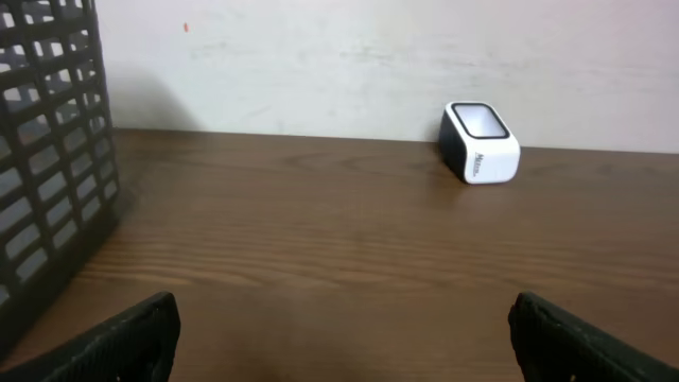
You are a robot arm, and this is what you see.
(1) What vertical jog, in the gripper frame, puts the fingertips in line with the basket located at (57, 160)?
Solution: down by 2.4 centimetres
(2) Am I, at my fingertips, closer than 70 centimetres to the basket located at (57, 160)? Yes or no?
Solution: yes
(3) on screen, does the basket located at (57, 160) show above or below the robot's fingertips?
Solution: above
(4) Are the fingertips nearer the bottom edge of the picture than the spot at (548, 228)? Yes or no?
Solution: yes
